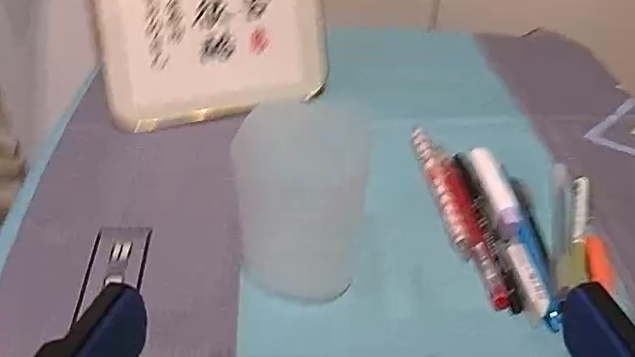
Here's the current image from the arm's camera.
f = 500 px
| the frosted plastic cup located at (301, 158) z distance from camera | 27 cm |
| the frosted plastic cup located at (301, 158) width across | 6 cm |
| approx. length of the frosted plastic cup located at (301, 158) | 11 cm |
